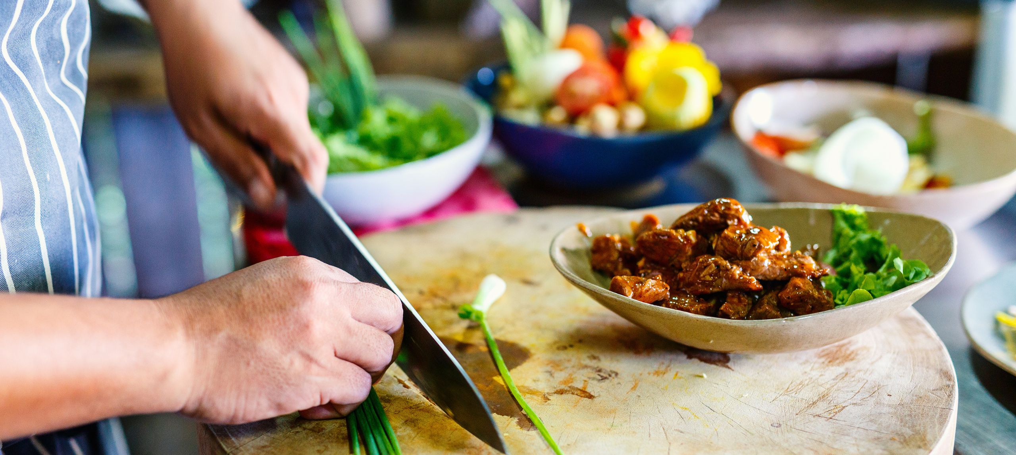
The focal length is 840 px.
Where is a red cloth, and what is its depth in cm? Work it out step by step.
Position in the image: (456, 204)
Endpoints: (245, 243), (507, 192)
Apparent span = √((507 − 245)² + (243 − 192)²) = 267 px
Real span ≈ 22.4 cm
Distance = focal length × real span / apparent span = 840 × 22.4 / 267 = 70.5 cm
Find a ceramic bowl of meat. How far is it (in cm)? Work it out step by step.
Position in the image: (763, 331)
Endpoints: (571, 282), (949, 267)
Apparent span = √((949 − 571)² + (282 − 267)²) = 378 px
Real span ≈ 20.2 cm
Distance = focal length × real span / apparent span = 840 × 20.2 / 378 = 44.9 cm
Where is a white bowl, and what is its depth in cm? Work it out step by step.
Position in the image: (419, 174)
Endpoints: (352, 222), (476, 97)
Apparent span = √((476 − 352)² + (222 − 97)²) = 176 px
Real span ≈ 13.9 cm
Distance = focal length × real span / apparent span = 840 × 13.9 / 176 = 66.3 cm
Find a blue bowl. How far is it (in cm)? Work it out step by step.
Position in the image: (595, 151)
Endpoints: (494, 135), (701, 151)
Apparent span = √((701 − 494)² + (151 − 135)²) = 208 px
Real span ≈ 17.1 cm
Distance = focal length × real span / apparent span = 840 × 17.1 / 208 = 69.1 cm
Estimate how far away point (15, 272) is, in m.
0.442
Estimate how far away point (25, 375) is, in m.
0.347
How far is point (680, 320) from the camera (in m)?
0.434
